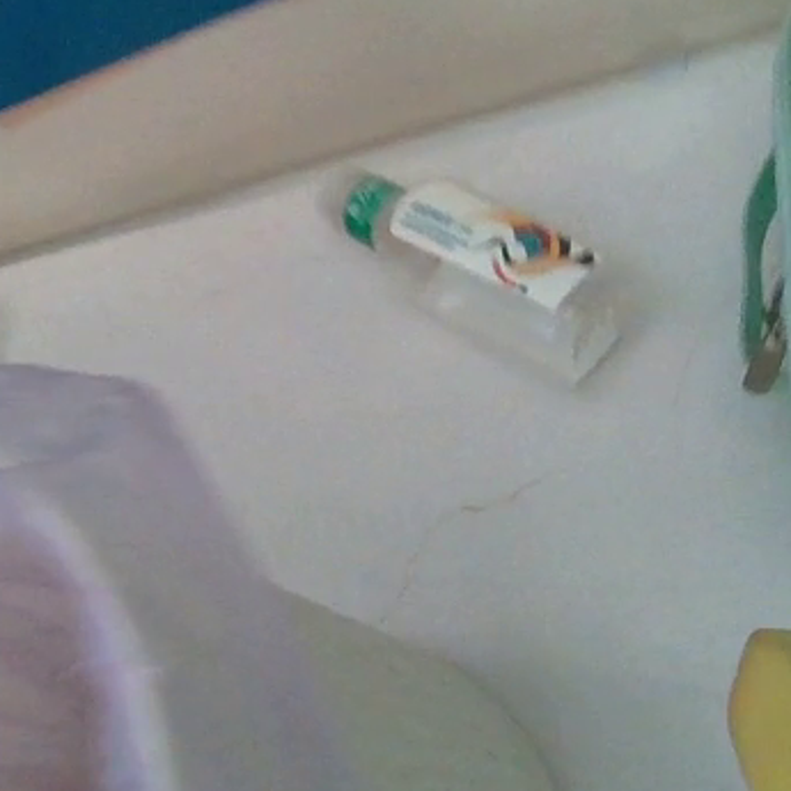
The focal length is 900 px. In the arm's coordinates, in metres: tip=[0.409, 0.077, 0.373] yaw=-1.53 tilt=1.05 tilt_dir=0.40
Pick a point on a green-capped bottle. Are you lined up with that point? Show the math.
Green-capped bottle: at (484, 257)
Spot straight below the gripper: (743, 782)
Offset right in the image ≈ -0.059 m
Offset up in the image ≈ 0.234 m
Image right, in the arm's axes = (cos(yaw), sin(yaw)) = (cos(-1.53), sin(-1.53)) = (0.041, -0.999)
Image up, in the arm's axes = (-sin(yaw), cos(yaw)) = (0.999, 0.041)
Move = offset right · image right + offset up · image up = -0.059 · (0.041, -0.999) + 0.234 · (0.999, 0.041) = (0.231, 0.069) m
Target = tip + move = (0.409, 0.077) + (0.231, 0.069) = (0.640, 0.146) m
Distance to move = √(0.231² + 0.069²) = 0.241 m
Lined up (within 0.02 m)? 0.241 ≥ 0.02, so no
